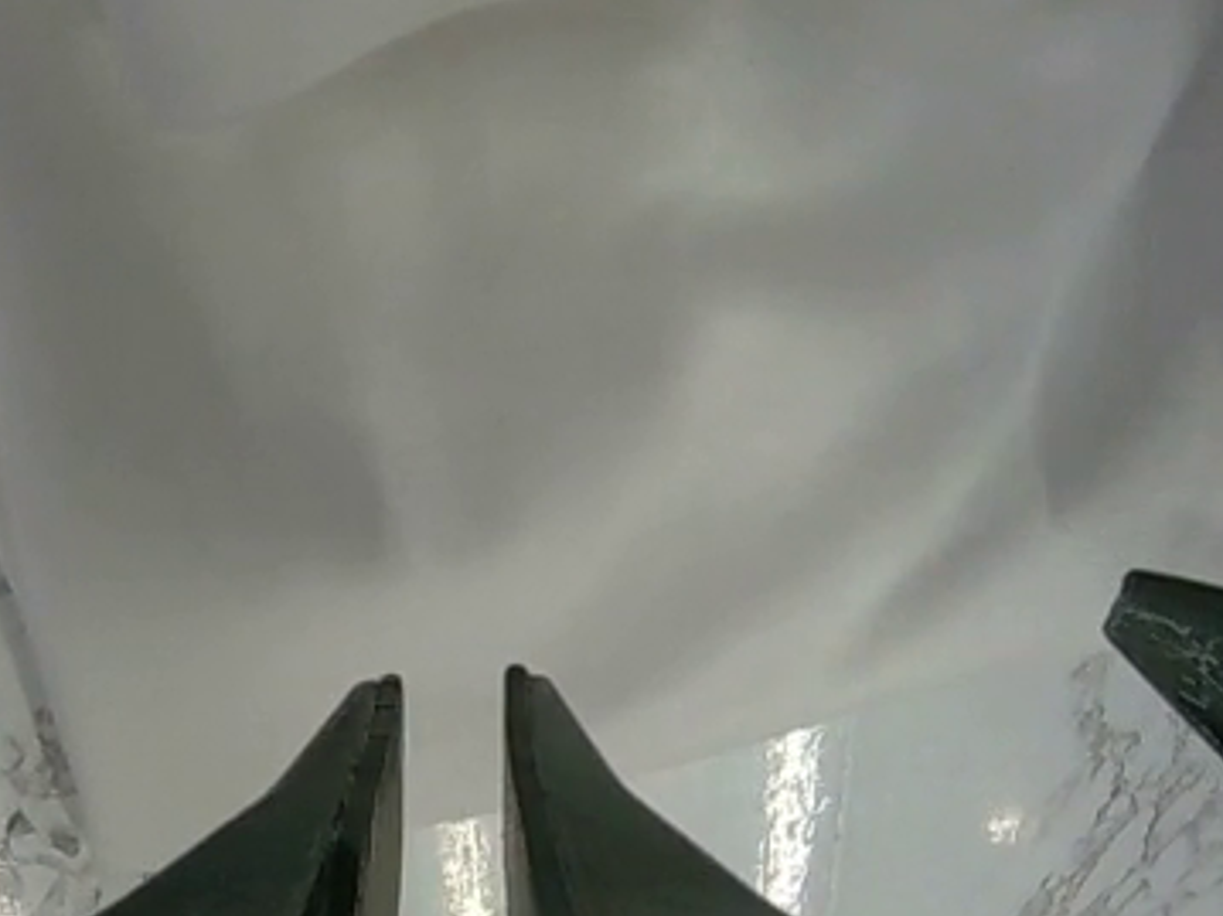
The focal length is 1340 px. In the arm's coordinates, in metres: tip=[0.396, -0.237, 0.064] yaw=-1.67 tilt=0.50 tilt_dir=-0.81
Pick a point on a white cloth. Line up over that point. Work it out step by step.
White cloth: at (584, 195)
Spot straight below the gripper: (358, 553)
Offset right in the image ≈ 0.031 m
Offset up in the image ≈ 0.045 m
Image right, in the arm's axes = (cos(yaw), sin(yaw)) = (cos(-1.67), sin(-1.67)) = (-0.099, -0.995)
Image up, in the arm's axes = (-sin(yaw), cos(yaw)) = (0.995, -0.099)
Move = offset right * image right + offset up * image up = 0.031 * (-0.099, -0.995) + 0.045 * (0.995, -0.099) = (0.042, -0.035) m
New position = tip + move = (0.396, -0.237) + (0.042, -0.035) = (0.438, -0.272) m
Length of the move = sqrt(0.042^2 + (-0.035)^2) = 0.055 m
Lined up to begin with (within 0.02 m)? 0.055 >= 0.02, so no
